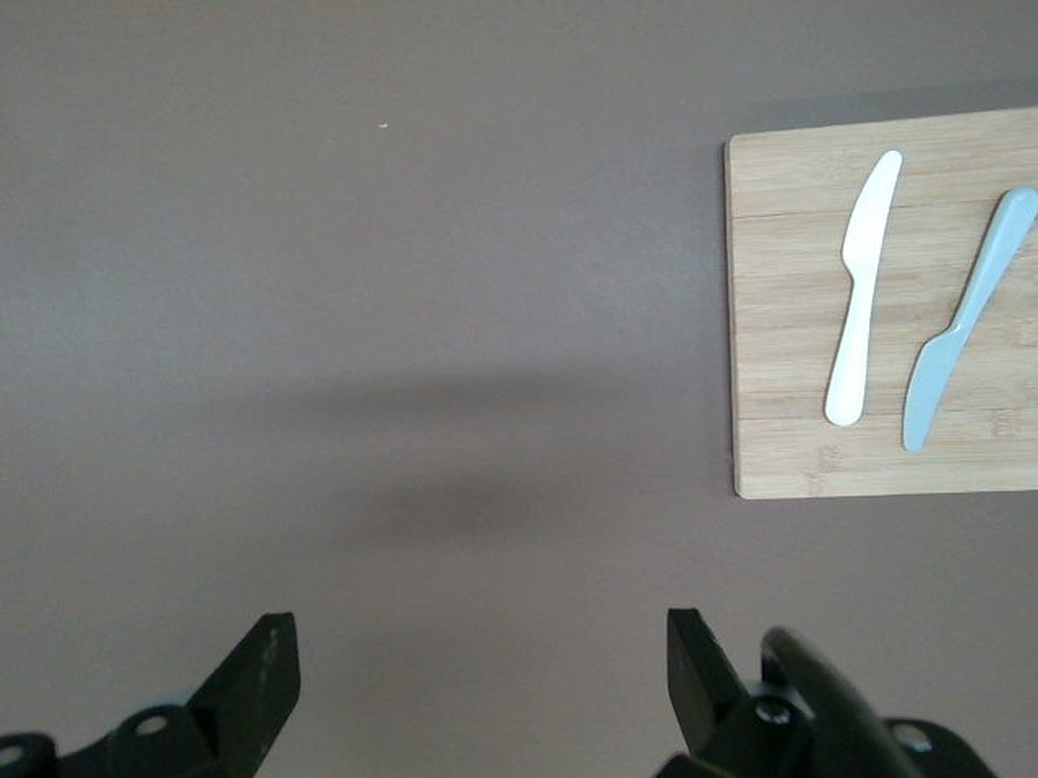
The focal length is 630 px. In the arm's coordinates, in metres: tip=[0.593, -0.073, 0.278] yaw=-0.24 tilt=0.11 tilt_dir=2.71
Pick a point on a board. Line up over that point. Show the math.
Board: at (795, 182)
Going straight down, the gripper lands at: (547, 438)
Gap right in the picture: about 0.160 m
Gap up in the picture: about 0.168 m
Picture right, in the arm's axes = (cos(yaw), sin(yaw)) = (cos(-0.24), sin(-0.24)) = (0.971, -0.238)
Picture up, in the arm's axes = (-sin(yaw), cos(yaw)) = (0.238, 0.971)
Move = gap right * picture right + gap up * picture up = 0.160 * (0.971, -0.238) + 0.168 * (0.238, 0.971) = (0.195, 0.125) m
New position = tip + move = (0.593, -0.073) + (0.195, 0.125) = (0.788, 0.052) m
Distance to move = sqrt(0.195^2 + 0.125^2) = 0.232 m
Lined up already (within 0.02 m)? 0.232 >= 0.02, so no
